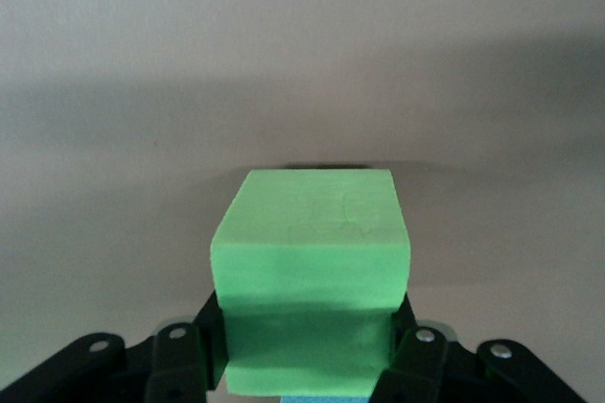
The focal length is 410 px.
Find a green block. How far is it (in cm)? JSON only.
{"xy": [311, 252], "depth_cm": 11.8}
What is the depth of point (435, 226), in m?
0.200
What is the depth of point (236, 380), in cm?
13.3
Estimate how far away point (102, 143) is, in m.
0.185
